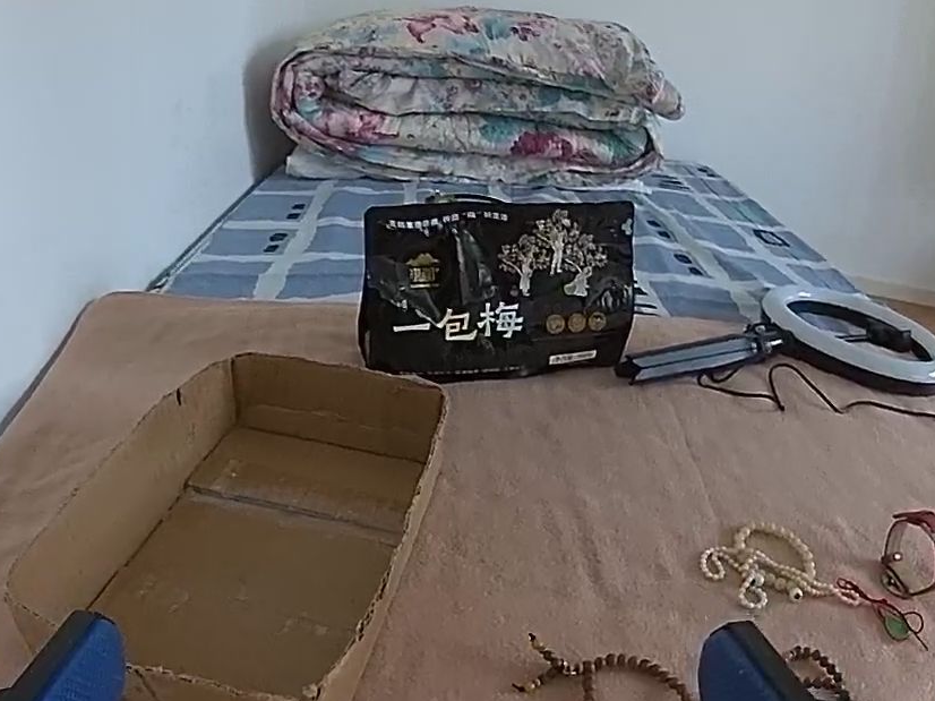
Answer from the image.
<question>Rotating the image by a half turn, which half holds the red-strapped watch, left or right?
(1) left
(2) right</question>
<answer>1</answer>
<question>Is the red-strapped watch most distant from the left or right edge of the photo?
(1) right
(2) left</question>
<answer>2</answer>
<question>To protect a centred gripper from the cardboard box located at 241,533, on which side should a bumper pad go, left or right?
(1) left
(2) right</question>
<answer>1</answer>
